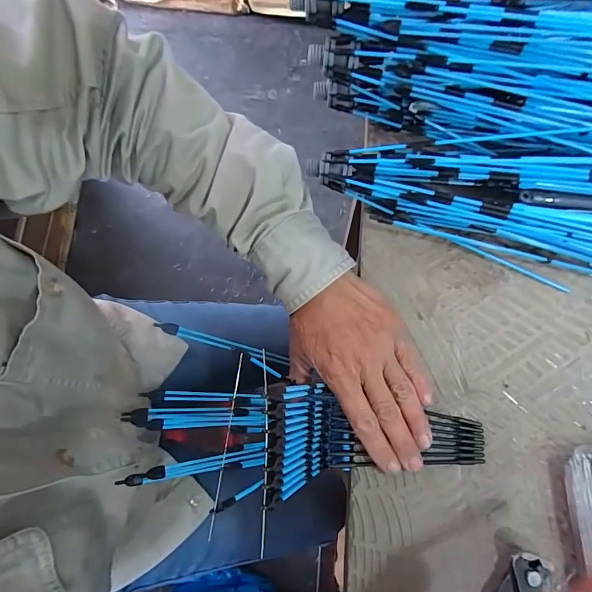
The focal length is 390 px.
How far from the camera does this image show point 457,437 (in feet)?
0.95

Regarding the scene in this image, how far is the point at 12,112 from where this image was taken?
219 mm

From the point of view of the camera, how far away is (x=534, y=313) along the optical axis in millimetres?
313

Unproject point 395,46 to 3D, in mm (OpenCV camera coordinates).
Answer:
(69, -171, 281)

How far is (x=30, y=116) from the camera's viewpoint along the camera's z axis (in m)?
0.22

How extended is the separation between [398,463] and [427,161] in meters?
0.22

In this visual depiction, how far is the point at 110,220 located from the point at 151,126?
3.378ft

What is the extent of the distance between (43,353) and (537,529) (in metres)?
0.35

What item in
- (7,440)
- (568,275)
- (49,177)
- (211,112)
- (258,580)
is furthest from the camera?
(258,580)

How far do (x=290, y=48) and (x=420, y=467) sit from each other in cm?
133.2

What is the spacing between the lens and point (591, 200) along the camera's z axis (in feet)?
0.98

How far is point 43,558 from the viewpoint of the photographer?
0.21 metres

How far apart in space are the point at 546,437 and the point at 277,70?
1.29 meters

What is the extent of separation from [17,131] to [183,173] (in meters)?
0.09

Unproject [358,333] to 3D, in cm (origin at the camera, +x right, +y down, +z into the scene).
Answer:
(4.5, 2.8, 28.3)

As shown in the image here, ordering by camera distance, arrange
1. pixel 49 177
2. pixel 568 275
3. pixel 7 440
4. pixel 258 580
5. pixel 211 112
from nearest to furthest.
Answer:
pixel 7 440, pixel 49 177, pixel 211 112, pixel 568 275, pixel 258 580

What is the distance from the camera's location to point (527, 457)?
28.6 cm

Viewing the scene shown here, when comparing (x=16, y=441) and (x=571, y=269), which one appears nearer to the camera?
(x=16, y=441)

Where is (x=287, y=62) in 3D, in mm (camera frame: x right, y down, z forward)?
(-24, -710, 1261)

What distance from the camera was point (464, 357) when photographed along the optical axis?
306mm

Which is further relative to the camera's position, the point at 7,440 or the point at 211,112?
the point at 211,112

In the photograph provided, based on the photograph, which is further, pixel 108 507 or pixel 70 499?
pixel 108 507

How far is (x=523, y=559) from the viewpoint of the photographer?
0.847ft
